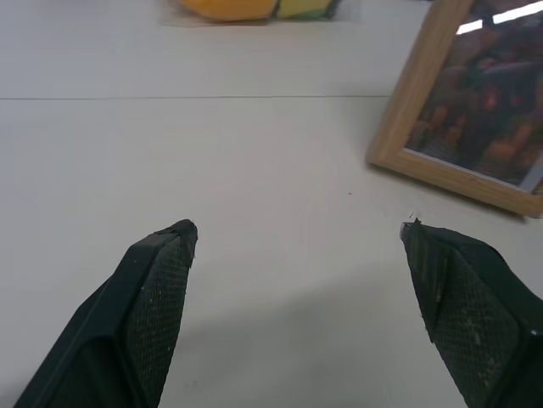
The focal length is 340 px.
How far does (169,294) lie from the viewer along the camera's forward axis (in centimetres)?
8.1

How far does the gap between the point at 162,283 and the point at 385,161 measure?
0.181m

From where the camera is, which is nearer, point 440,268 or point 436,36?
point 440,268

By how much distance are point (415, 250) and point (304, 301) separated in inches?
2.48

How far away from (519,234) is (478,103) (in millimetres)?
98

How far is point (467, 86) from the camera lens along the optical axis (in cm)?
20.2

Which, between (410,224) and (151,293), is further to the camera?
(410,224)

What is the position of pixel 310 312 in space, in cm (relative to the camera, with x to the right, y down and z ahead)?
(1.6, 4.4, 13.7)

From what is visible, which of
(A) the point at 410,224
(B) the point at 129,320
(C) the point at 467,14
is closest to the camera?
(B) the point at 129,320

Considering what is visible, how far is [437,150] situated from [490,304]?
0.574 feet

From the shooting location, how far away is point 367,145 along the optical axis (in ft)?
0.851

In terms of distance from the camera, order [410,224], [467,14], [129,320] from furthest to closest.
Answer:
1. [467,14]
2. [410,224]
3. [129,320]

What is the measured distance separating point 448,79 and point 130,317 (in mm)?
217

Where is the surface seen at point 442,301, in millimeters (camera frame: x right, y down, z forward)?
(41, 23, 80)

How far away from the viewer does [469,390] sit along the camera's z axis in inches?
2.73

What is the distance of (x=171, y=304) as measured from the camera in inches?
3.26

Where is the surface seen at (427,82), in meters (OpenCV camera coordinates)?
(0.095, -0.075, 0.204)

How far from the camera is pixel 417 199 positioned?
237 millimetres

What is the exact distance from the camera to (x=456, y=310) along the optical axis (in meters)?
0.074

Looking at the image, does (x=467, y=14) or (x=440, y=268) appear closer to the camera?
(x=440, y=268)

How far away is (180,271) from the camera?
0.090m

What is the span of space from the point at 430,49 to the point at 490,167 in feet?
0.274

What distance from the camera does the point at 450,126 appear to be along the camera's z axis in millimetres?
210
